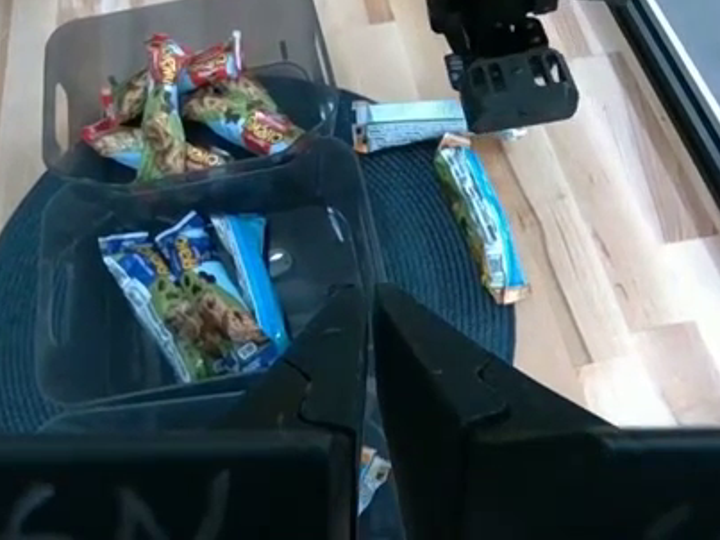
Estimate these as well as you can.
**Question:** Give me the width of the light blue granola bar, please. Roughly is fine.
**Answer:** 0.03 m.

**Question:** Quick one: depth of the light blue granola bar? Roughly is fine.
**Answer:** 0.39 m.

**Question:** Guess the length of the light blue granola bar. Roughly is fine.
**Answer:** 0.13 m.

